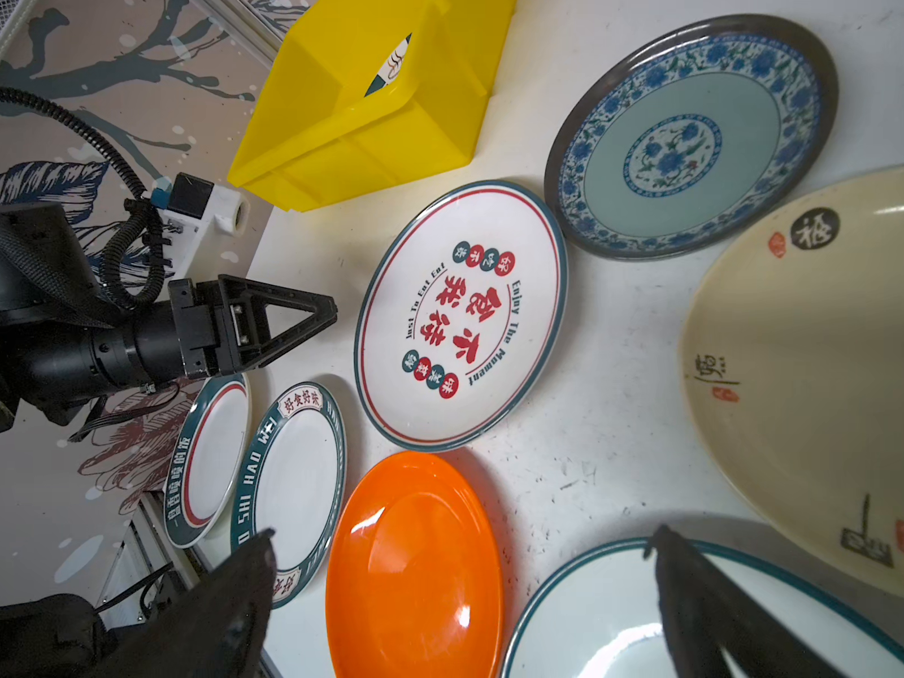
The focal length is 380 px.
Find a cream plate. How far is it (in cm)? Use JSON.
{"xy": [846, 337], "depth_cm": 16.2}
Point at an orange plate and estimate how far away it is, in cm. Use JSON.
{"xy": [413, 589], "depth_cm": 25.0}
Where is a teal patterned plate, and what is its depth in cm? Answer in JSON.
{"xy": [691, 137], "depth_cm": 23.0}
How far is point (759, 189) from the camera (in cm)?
19.5
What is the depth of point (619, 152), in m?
0.258
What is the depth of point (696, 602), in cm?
7.6
